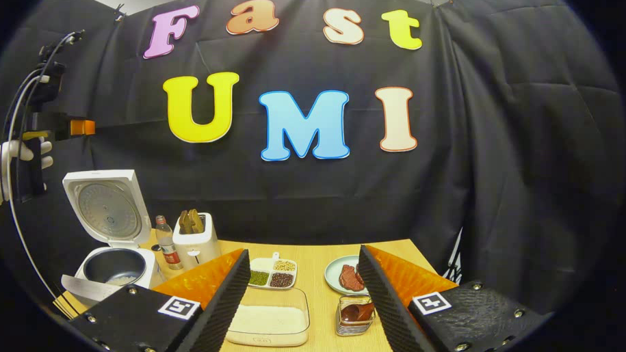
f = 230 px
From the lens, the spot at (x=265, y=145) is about 0.811 meters away.
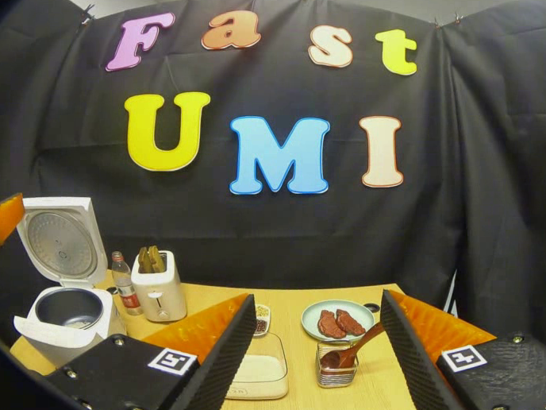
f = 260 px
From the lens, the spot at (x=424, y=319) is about 0.099 meters away.
